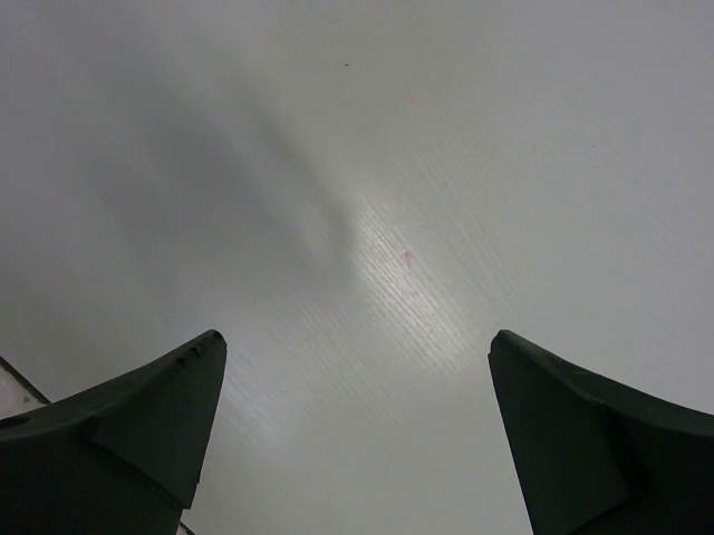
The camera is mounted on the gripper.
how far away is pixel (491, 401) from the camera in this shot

13.9 inches

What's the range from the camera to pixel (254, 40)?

11.1 inches

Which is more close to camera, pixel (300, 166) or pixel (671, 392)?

pixel (300, 166)

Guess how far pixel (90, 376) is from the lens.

11.9 inches

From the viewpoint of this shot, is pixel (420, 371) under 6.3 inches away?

nope

